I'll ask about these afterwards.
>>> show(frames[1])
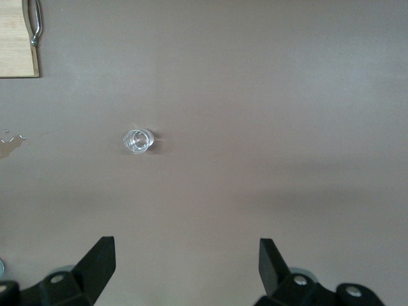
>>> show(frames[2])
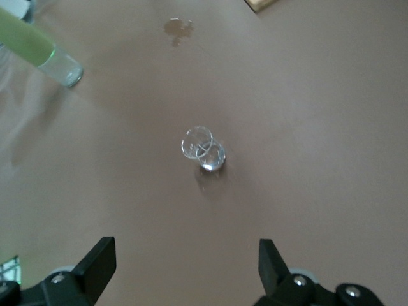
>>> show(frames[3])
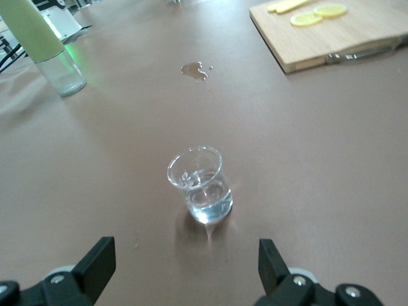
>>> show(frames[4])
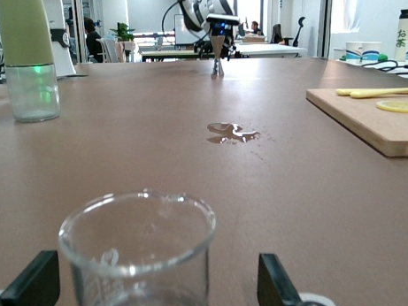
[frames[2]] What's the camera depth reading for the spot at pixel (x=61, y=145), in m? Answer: Its depth is about 0.565 m.
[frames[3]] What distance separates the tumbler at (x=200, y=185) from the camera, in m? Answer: I'd estimate 0.234 m.
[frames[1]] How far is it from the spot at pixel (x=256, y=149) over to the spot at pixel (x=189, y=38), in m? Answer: About 0.275 m.
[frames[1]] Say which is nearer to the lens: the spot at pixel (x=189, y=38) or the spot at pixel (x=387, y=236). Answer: The spot at pixel (x=189, y=38), I think.
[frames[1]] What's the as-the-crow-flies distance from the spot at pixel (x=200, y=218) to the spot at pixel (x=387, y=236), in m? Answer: My estimate is 0.454 m.
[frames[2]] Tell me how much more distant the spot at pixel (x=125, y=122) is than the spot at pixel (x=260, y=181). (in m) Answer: 0.156 m, approximately.
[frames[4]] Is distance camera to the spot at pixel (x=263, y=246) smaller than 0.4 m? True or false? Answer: true
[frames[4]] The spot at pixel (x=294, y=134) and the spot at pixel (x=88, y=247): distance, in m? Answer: Straight line: 0.297 m.
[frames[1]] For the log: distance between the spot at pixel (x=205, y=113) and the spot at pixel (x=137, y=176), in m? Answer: Around 0.210 m, point to point.
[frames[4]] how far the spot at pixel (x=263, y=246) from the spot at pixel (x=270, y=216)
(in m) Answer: Just about 0.035 m.
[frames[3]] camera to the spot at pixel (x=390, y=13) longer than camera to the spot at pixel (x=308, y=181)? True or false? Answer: true
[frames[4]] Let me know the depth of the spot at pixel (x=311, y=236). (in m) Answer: The camera is 0.211 m from the spot at pixel (x=311, y=236).
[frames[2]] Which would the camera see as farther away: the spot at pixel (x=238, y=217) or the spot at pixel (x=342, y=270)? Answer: My answer is the spot at pixel (x=238, y=217).
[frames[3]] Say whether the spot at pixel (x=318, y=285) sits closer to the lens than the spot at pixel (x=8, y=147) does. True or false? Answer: true
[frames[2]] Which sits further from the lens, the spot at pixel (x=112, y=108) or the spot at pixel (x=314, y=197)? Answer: Probably the spot at pixel (x=112, y=108).
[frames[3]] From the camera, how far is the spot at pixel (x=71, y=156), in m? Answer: About 0.380 m.
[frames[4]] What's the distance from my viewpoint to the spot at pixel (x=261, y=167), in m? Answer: Somewhere near 0.318 m.
